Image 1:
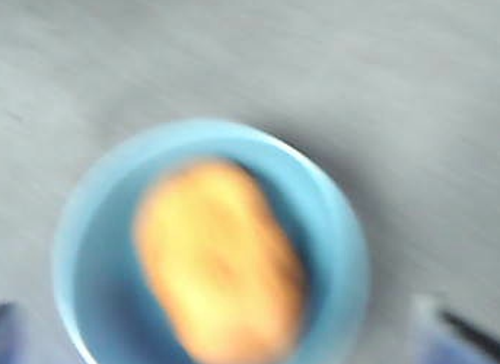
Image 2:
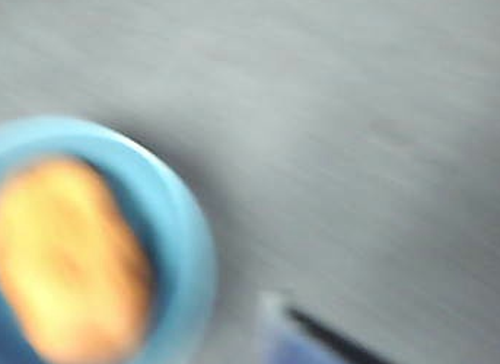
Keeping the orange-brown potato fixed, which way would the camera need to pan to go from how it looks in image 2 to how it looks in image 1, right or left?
Left
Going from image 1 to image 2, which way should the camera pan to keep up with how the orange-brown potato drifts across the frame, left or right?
Left
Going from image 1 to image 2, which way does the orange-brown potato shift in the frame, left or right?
Left
